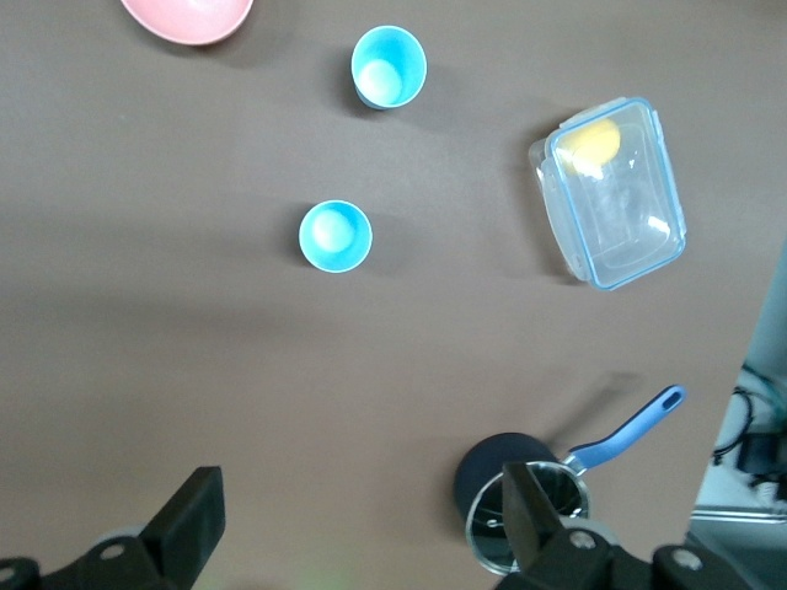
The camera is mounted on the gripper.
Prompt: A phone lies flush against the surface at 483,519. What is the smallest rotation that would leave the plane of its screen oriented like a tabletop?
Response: 12°.

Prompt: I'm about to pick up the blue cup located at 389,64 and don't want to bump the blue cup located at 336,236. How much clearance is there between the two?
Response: 10.2 cm.

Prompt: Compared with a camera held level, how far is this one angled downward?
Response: 75°.

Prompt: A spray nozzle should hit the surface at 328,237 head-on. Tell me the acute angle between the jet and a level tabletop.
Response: 84°.

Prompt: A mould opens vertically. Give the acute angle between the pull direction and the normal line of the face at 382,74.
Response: 9°.

